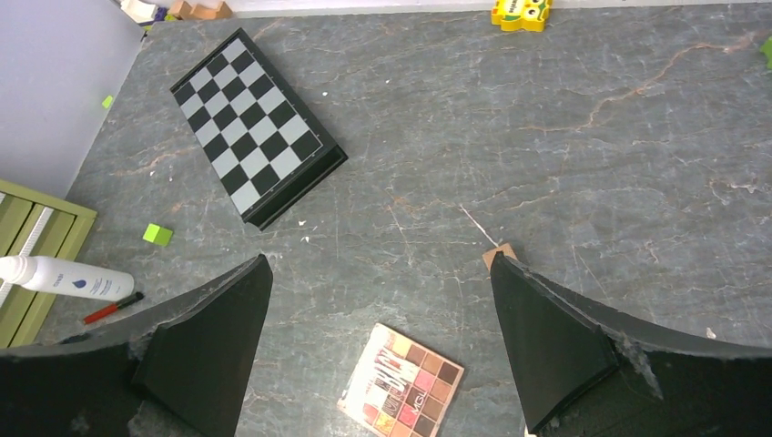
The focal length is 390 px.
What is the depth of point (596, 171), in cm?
42.8
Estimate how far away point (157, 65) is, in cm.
74.4
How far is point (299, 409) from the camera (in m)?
0.45
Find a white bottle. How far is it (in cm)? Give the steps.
Pixel: (49, 275)
Edges: (64, 294), (68, 261)
Span in the image = sqrt((68 - 64)**2 + (294 - 261)**2) = 33 px
Actual span ~ 4.2 cm
Distance from the camera = focal length * actual span / span in the image = 390 * 4.2 / 33 = 49.6 cm
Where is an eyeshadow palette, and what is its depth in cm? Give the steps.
Pixel: (403, 382)
Edges: (355, 368), (445, 411)
Span in the image = sqrt((445 - 355)**2 + (411 - 368)**2) = 100 px
Actual span ~ 10.5 cm
Distance from the camera = focal length * actual span / span in the image = 390 * 10.5 / 100 = 41.0 cm
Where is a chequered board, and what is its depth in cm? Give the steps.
Pixel: (250, 118)
Edges: (205, 153), (288, 87)
Span in the image = sqrt((288 - 205)**2 + (153 - 87)**2) = 106 px
Actual span ~ 15.4 cm
Distance from the camera = focal length * actual span / span in the image = 390 * 15.4 / 106 = 56.7 cm
